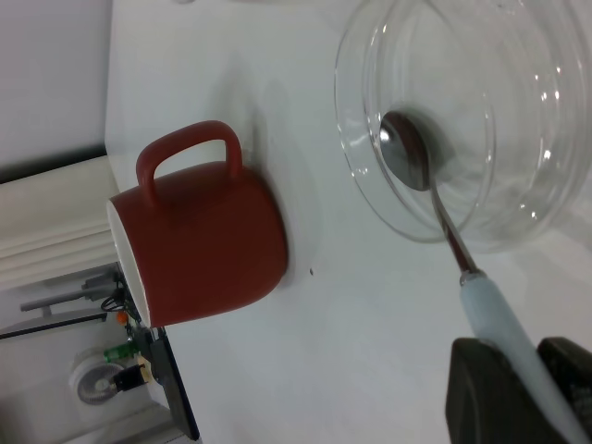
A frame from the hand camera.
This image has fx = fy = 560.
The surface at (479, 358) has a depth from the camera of 11.2 cm.
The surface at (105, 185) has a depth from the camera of 91.8 cm.
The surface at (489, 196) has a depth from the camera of 17.1 cm.
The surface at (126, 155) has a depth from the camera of 77.2 cm.
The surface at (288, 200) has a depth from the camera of 31.5 cm.
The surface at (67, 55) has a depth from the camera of 65.0 cm.
